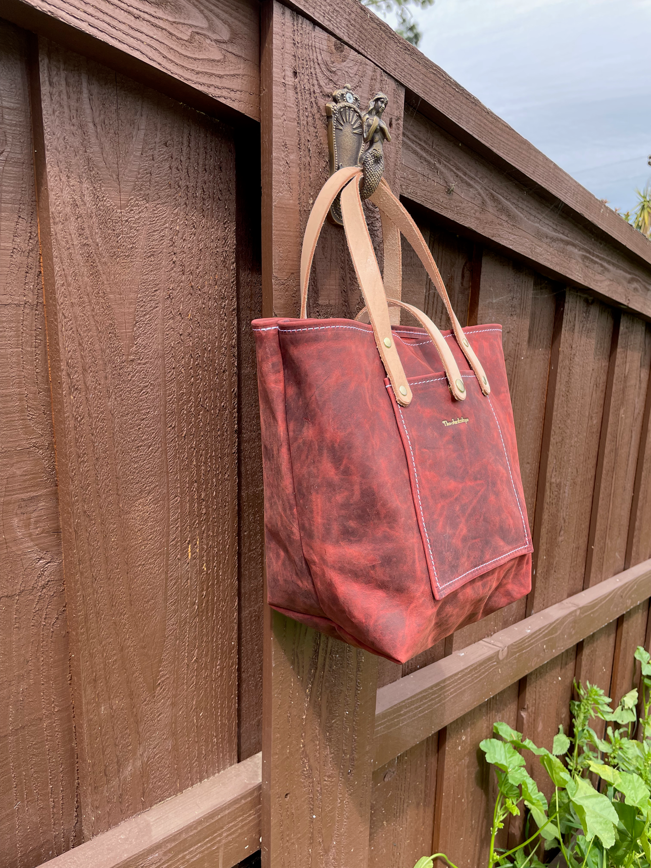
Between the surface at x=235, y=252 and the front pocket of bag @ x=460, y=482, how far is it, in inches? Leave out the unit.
12.6
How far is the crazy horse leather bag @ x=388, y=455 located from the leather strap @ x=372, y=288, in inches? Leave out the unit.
6.0
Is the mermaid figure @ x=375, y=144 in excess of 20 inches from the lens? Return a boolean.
true
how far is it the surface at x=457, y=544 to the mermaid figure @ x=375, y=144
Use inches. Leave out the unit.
16.1
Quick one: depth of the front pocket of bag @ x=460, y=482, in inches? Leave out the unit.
25.6
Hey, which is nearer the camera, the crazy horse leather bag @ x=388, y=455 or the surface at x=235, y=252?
crazy horse leather bag @ x=388, y=455
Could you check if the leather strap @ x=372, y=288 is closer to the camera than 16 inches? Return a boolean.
false
